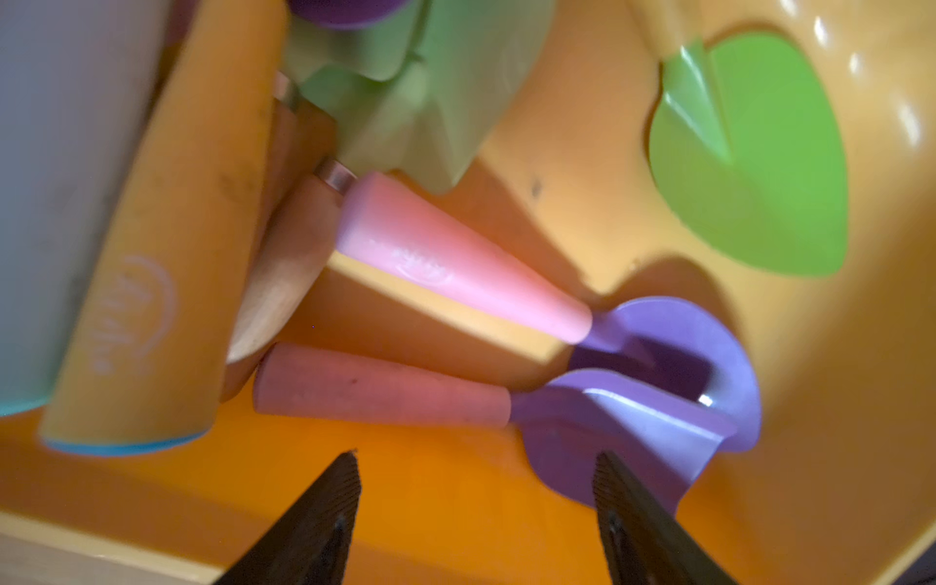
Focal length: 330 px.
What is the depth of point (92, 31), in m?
0.063
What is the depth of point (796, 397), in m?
0.156
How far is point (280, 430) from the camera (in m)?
0.117
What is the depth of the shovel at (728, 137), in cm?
12.3
